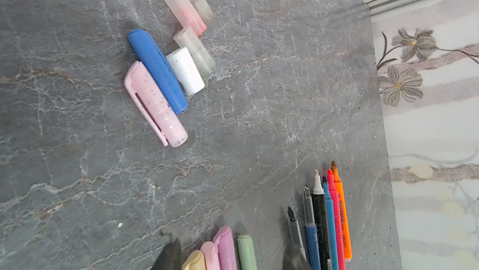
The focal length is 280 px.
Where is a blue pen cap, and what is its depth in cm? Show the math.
Pixel: (141, 40)
Edges: (134, 30), (185, 109)
Size in the image = sqrt((185 - 134)^2 + (109 - 30)^2) = 94 px
Real size ≈ 5.8 cm
Depth = focal length * real size / size in the image = 280 * 5.8 / 94 = 17.3 cm
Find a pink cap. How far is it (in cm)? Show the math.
Pixel: (144, 92)
Edges: (129, 68), (178, 145)
Size in the image = sqrt((178 - 129)^2 + (145 - 68)^2) = 91 px
Real size ≈ 5.6 cm
Depth = focal length * real size / size in the image = 280 * 5.6 / 91 = 17.2 cm
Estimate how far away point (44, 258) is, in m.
0.13
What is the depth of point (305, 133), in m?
0.35
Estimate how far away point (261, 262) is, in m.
0.25
